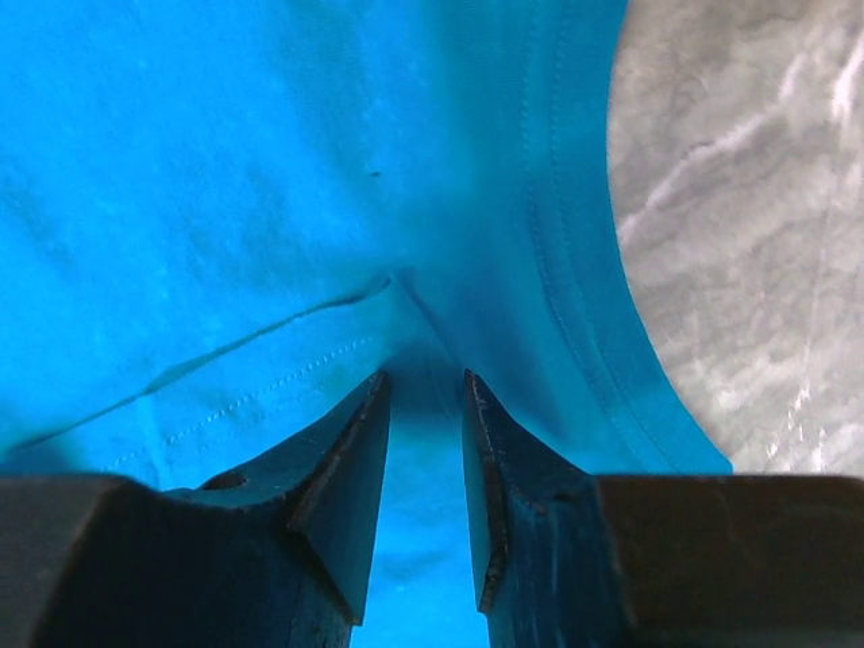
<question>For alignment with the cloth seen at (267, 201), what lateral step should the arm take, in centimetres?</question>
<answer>3.8 to the left</answer>
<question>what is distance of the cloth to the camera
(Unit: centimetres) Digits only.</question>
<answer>13.0</answer>
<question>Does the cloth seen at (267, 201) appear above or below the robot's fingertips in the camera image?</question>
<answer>above</answer>
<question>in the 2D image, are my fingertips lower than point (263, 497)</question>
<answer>no</answer>
